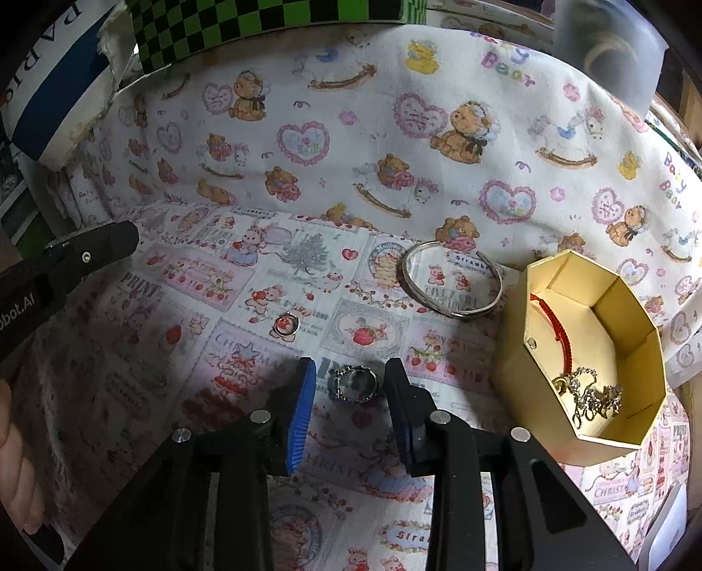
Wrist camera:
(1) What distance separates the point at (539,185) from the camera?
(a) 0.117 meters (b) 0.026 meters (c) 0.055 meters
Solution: a
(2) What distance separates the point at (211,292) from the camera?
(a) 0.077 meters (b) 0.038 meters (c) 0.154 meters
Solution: c
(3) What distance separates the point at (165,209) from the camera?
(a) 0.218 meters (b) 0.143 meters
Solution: a
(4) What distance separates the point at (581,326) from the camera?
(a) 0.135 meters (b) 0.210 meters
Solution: a
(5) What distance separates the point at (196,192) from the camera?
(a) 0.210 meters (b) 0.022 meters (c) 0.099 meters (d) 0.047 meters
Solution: a
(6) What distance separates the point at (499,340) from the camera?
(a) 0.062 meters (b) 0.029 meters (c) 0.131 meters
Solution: c
